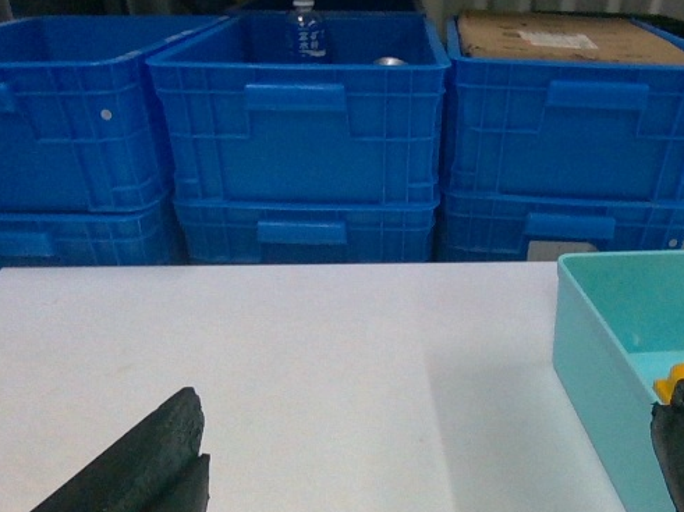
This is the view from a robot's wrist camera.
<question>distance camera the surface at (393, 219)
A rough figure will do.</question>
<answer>Depth: 66 centimeters.</answer>
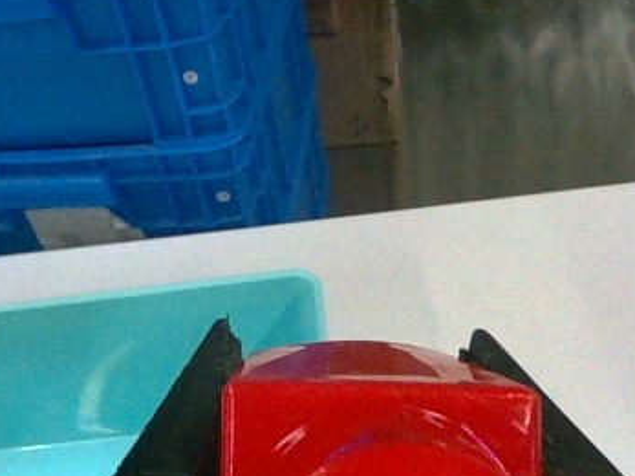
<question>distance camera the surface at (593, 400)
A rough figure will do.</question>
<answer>Depth: 41 centimeters.</answer>
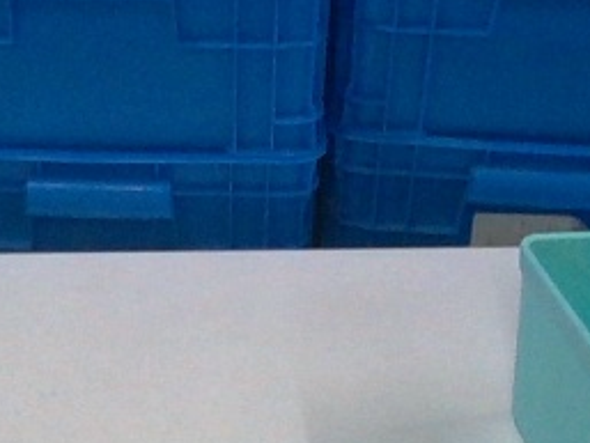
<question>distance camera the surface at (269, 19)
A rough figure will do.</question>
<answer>Depth: 61 centimeters.</answer>
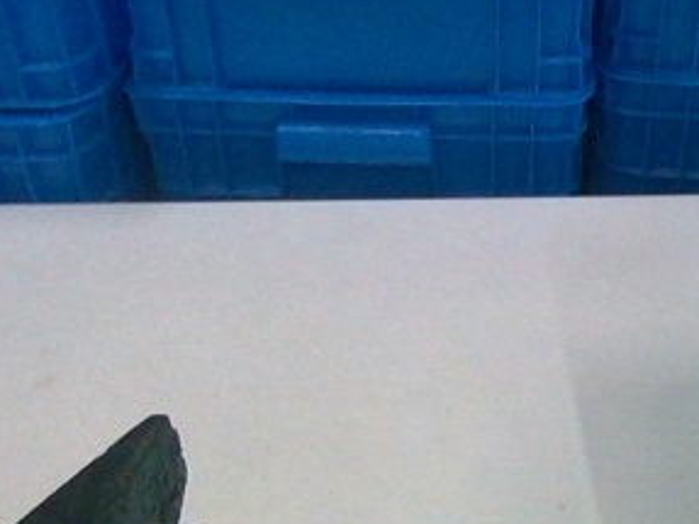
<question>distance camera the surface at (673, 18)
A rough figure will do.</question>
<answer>Depth: 63 centimeters.</answer>
